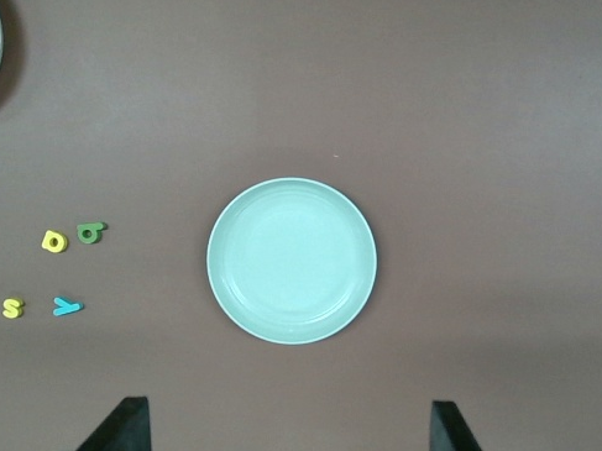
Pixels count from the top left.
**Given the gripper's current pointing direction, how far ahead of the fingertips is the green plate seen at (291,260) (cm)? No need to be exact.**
42 centimeters

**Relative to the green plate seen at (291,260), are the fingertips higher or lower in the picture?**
lower

